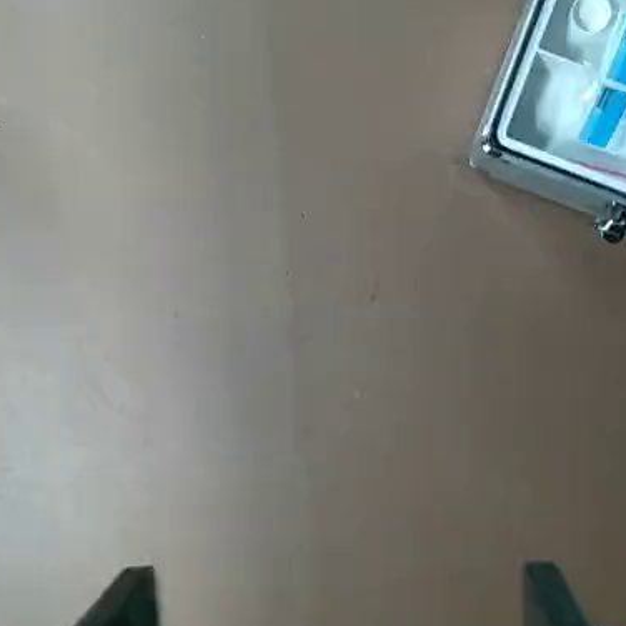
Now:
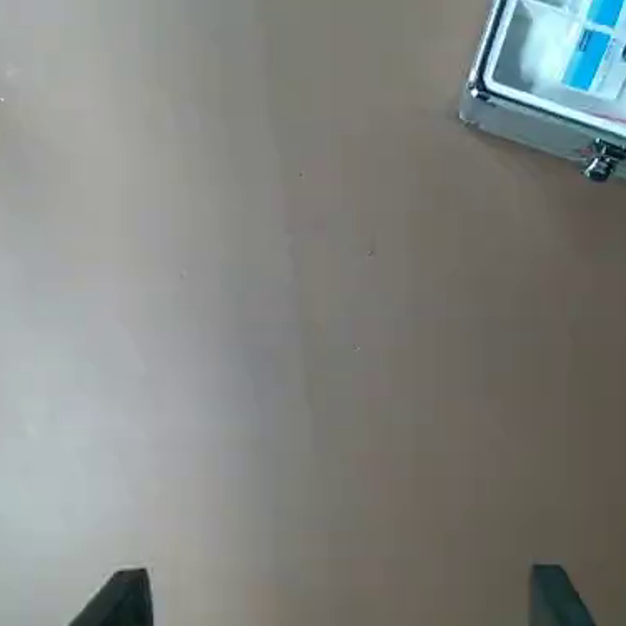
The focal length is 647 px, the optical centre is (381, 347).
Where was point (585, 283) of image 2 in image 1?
[593, 338]
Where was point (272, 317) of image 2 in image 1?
[268, 360]
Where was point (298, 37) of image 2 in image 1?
[305, 74]
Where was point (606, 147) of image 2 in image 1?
[623, 210]
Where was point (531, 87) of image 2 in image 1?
[547, 141]
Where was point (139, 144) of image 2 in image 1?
[136, 177]
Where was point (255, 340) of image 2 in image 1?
[250, 383]
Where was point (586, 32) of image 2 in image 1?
[606, 90]
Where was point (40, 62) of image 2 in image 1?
[37, 89]
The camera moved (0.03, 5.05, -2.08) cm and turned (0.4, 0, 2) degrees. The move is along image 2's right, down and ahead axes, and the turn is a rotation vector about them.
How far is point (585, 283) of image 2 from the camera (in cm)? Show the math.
In image 1: (593, 338)
Lens distortion: small
With the camera's turn undone = (593, 338) rotated by (-0.4, 0, -2) degrees = (593, 335)
Parallax in y = 335 - 283 = 52 px
Pixels from centre = 335 - 347 = -12 px
Depth = (focal length · move down - pixels from centre · move ahead) / parallax = (647 · 5.05 - (-12) · (-2.08)) / 52 = (3267.35 - 24.96) / 52 = 3242.39 / 52 = 62.4 cm
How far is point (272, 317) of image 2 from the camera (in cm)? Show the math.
In image 1: (268, 360)
Lens distortion: small
With the camera's turn undone = (268, 360) rotated by (-0.4, 0, -2) degrees = (269, 368)
Parallax in y = 368 - 317 = 51 px
Pixels from centre = 368 - 347 = 21 px
Depth = (focal length · move down - pixels from centre · move ahead) / parallax = (647 · 5.05 - 21 · (-2.08)) / 51 = (3267.35 - (-43.68)) / 51 = 3311.03 / 51 = 64.9 cm
